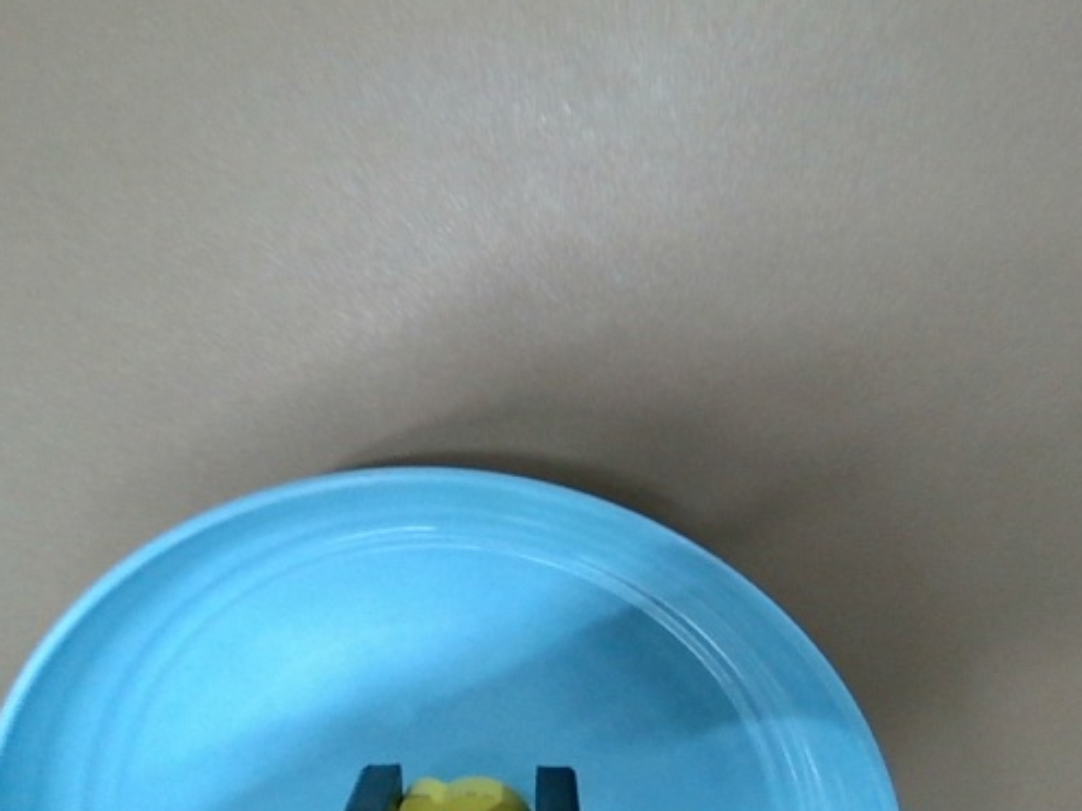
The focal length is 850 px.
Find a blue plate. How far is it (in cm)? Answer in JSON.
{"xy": [451, 626], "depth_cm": 18.2}
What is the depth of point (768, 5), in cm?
16.2
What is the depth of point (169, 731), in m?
0.19
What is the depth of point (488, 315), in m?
0.18
